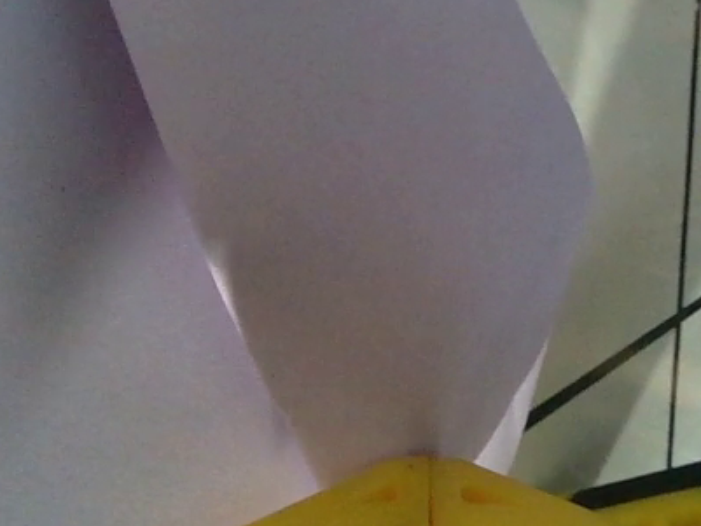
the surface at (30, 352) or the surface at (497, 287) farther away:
the surface at (497, 287)
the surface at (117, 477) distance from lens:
7.9 cm
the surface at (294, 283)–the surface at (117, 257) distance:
1.8 cm
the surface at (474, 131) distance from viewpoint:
8.5 cm
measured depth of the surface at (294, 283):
7.7 cm
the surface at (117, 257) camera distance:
7.4 cm
